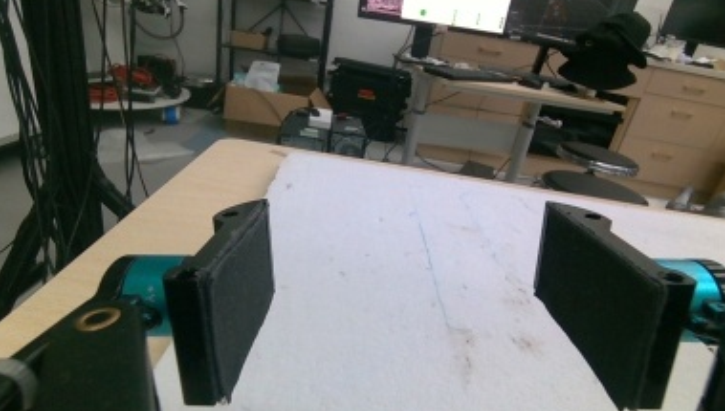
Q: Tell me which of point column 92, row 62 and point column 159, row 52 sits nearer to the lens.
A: point column 92, row 62
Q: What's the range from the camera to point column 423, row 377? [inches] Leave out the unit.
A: 7.8
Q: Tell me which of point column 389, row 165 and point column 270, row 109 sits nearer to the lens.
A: point column 389, row 165
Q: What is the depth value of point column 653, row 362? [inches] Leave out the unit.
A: 2.8
